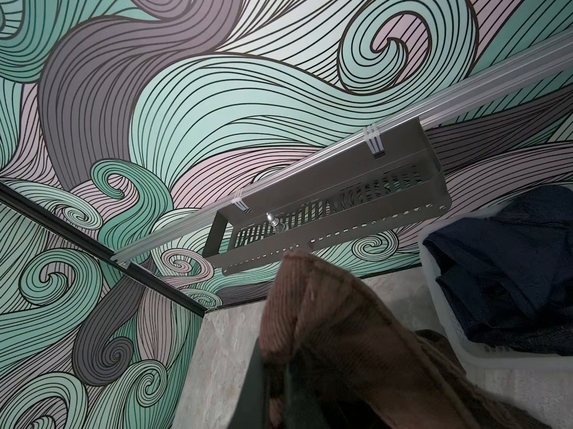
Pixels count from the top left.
<question>For this image, determine the depth of pixel x=15, y=276.
a. 38cm b. 56cm</question>
<answer>b</answer>
<question>For this image, determine the depth of pixel x=82, y=87.
a. 20cm b. 39cm</question>
<answer>b</answer>
<question>For this image, determine the depth of pixel x=282, y=381.
a. 11cm b. 8cm</question>
<answer>b</answer>
<question>For this image, determine the depth of pixel x=256, y=266.
a. 23cm b. 78cm c. 43cm d. 143cm</question>
<answer>c</answer>
<question>For this image, determine the depth of pixel x=211, y=271.
a. 126cm b. 80cm</question>
<answer>b</answer>
<question>For this image, determine the depth of pixel x=150, y=171.
a. 51cm b. 13cm c. 26cm</question>
<answer>a</answer>
